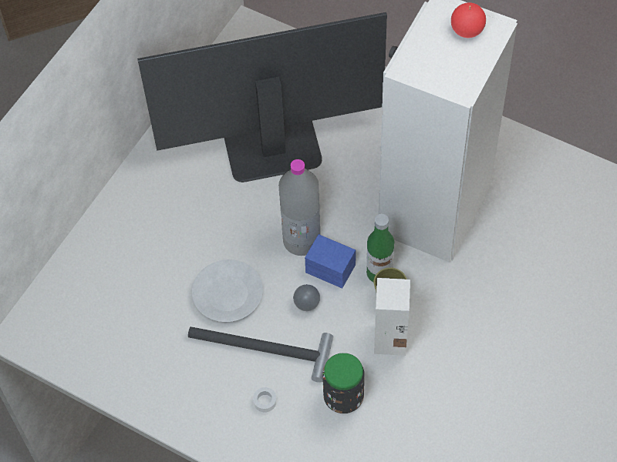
Is the breadth of the ball smaller than 0.3 feet? (yes/no) yes
Let me know whether the jar exceeds 0.1 feet in width. (yes/no) yes
Looking at the picture, what's the actual width of the box at pixel (392, 316)? (in feet) 0.2 feet
Estimate the real-world distance between the jar at pixel (343, 383) and the box at pixel (392, 316). (in feet) 0.6 feet
